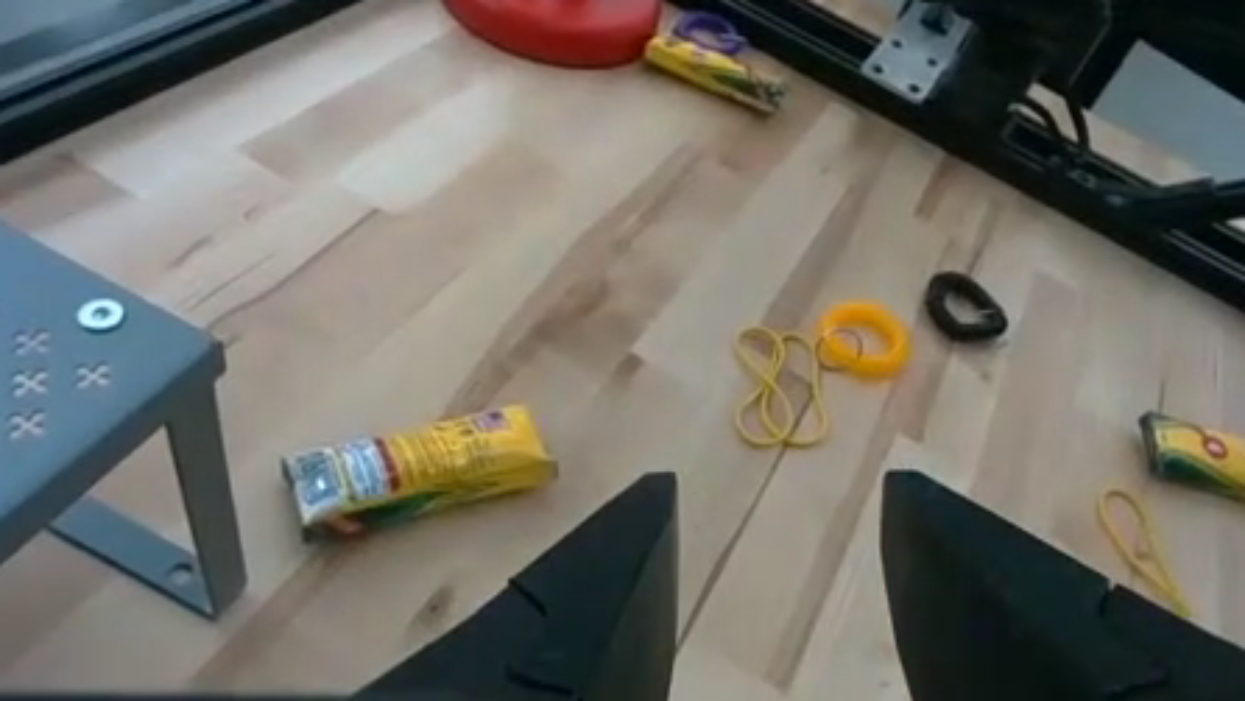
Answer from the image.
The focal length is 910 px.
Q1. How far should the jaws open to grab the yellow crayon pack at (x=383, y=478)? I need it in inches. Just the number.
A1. 1.2

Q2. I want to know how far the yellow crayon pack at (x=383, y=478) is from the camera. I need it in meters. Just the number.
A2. 0.324

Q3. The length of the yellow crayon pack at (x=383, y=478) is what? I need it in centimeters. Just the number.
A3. 9.0

